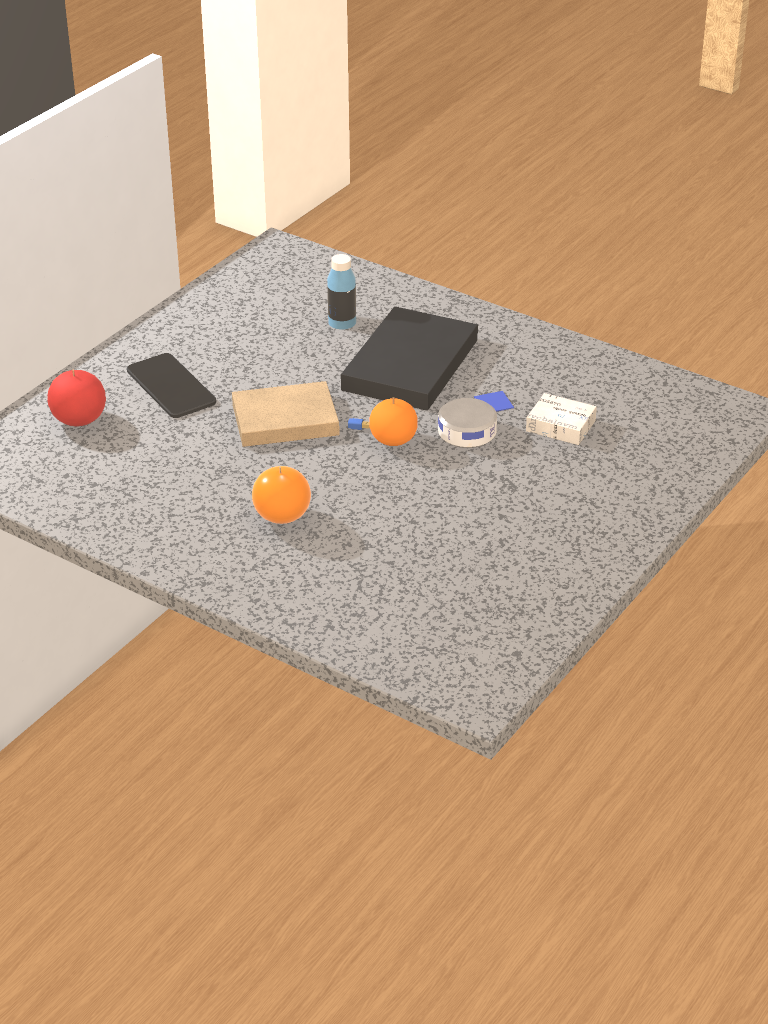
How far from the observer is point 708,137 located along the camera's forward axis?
546.9cm

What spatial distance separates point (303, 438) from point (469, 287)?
213.8 cm

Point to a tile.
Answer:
(496,400)

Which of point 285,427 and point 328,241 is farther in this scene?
point 328,241

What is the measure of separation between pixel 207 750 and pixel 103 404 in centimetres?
95.9

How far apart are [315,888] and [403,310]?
100.7 cm

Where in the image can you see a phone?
[171, 385]

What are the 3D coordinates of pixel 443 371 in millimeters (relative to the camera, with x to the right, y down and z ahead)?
(89, -210, 2843)

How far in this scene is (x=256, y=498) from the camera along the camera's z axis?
2570mm

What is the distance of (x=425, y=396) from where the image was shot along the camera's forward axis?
2.800 meters

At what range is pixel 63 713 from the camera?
3596 millimetres

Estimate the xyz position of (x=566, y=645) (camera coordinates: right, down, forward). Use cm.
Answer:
(23.0, 16.8, 240.2)

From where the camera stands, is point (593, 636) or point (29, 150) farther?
point (29, 150)

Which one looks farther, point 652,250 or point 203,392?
point 652,250

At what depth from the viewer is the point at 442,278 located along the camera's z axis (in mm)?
4853

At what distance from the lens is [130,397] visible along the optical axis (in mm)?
2846

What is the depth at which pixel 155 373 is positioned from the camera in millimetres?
2883

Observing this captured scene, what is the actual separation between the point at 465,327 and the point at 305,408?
319 millimetres

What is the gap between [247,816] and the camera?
3.385 meters
